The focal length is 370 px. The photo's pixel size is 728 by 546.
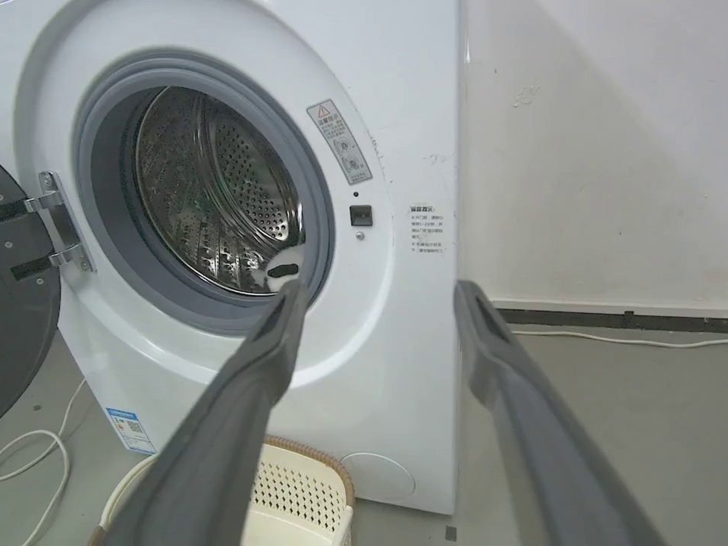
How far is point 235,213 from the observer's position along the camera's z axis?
0.706 metres

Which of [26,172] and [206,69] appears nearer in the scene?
[206,69]

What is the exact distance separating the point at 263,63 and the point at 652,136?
76.3cm

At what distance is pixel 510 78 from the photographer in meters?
0.730

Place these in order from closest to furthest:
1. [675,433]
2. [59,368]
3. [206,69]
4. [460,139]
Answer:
[460,139], [206,69], [675,433], [59,368]

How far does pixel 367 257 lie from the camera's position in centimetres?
39.3

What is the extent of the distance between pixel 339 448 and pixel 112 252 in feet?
1.340

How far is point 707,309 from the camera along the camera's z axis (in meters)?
0.807

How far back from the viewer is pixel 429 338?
397mm

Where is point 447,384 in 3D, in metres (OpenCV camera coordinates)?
(0.094, 0.125, 0.418)

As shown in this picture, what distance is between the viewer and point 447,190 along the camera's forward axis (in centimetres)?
32.3

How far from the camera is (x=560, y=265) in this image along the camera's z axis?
86.0 cm

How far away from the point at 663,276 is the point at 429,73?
82.7 centimetres

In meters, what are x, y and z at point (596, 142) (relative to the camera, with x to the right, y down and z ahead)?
(0.475, -0.266, 0.735)

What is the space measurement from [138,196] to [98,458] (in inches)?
21.48

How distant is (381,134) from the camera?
1.039ft

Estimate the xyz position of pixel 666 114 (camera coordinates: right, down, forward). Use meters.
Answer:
(0.585, -0.308, 0.684)

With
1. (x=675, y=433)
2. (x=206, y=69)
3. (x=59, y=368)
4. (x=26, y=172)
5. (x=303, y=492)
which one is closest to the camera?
(x=206, y=69)

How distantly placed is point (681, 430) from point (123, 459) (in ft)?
3.397

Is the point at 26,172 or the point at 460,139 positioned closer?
the point at 460,139

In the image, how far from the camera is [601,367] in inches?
30.90

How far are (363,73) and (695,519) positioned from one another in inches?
28.99

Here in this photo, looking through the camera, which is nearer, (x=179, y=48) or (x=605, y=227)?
(x=179, y=48)
